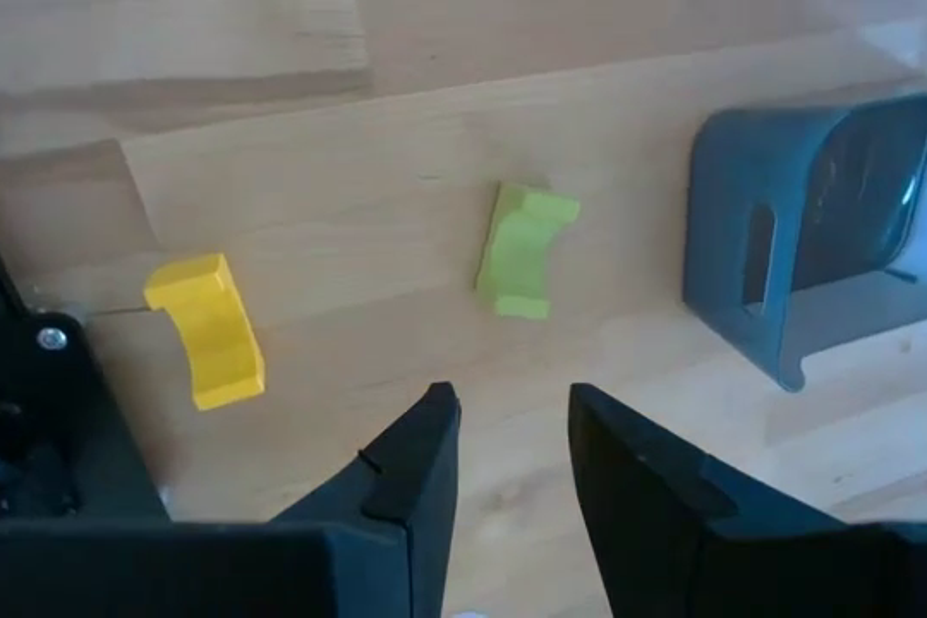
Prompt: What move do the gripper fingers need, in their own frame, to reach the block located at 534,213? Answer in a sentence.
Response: The fingertips need to go 0.029 metres to the right, 0.009 metres up and 0.178 metres forward.

